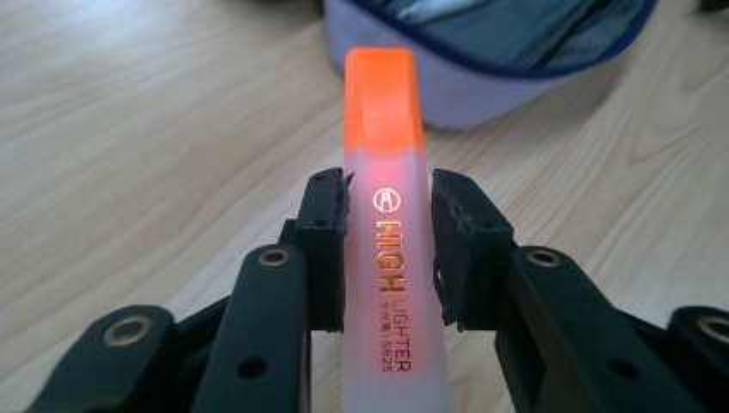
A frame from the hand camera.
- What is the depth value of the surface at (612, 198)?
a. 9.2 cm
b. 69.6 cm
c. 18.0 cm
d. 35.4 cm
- c. 18.0 cm
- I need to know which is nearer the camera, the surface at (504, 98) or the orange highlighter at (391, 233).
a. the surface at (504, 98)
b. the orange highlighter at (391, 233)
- b. the orange highlighter at (391, 233)
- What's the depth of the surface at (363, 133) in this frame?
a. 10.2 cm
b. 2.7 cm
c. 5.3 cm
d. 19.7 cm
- a. 10.2 cm
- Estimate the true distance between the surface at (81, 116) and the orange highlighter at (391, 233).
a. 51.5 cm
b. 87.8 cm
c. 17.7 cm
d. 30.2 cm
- c. 17.7 cm
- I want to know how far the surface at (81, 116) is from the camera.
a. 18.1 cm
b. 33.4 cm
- a. 18.1 cm
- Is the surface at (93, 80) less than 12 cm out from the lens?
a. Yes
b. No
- b. No
